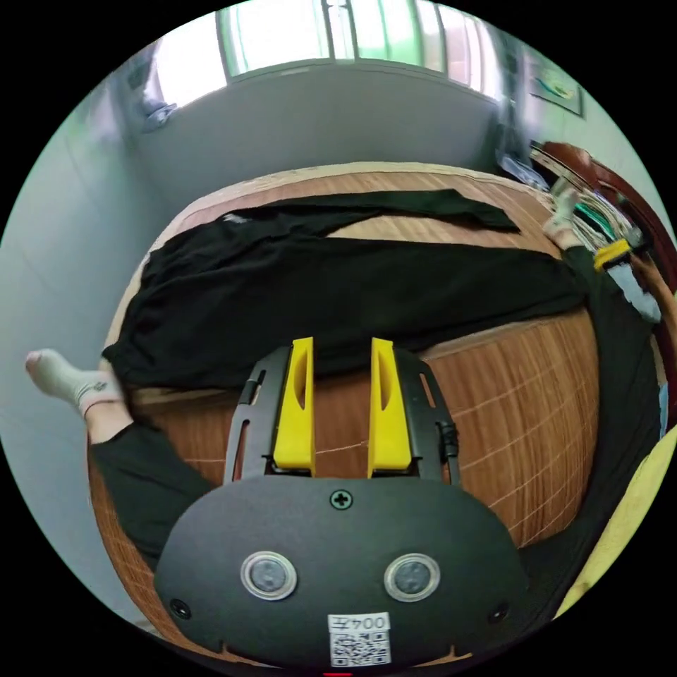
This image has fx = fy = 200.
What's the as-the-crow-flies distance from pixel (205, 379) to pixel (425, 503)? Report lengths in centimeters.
Straight line: 29.3 cm.
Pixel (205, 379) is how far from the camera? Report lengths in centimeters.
The depth is 24.0 cm.
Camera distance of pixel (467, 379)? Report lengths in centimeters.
22.2 cm, roughly.
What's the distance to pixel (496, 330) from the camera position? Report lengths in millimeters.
Roughly 248 mm from the viewpoint.
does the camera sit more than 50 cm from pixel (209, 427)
No
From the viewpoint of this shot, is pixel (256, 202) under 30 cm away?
No
